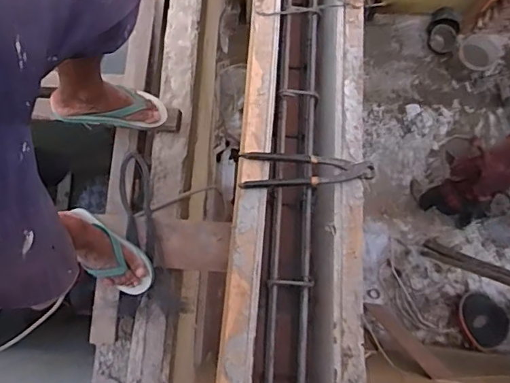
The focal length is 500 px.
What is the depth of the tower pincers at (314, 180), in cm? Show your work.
Opposite edges: (248, 161), (365, 161)
True size: about 19.3 cm
Size in pixels = 365 - 248 = 117 px
Distance = focal length * true size / size in pixels = 500 * 19.3 / 117 = 82.5 cm
